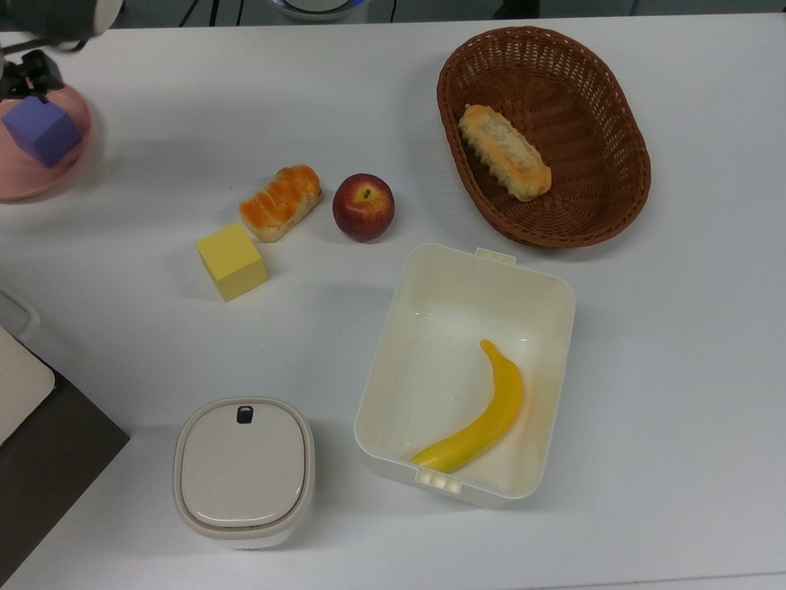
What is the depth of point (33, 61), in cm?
73.5
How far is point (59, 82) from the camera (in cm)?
77.7
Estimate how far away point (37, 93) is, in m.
0.784
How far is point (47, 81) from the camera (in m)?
0.760
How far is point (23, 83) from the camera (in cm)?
76.6
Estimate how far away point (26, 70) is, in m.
0.735
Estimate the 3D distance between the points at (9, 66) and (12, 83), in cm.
2.7
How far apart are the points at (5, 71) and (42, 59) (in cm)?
5.8
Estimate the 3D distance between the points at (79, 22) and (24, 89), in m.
0.238
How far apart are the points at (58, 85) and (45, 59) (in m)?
0.036
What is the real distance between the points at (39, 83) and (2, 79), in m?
0.099
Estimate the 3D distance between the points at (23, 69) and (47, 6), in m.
0.212
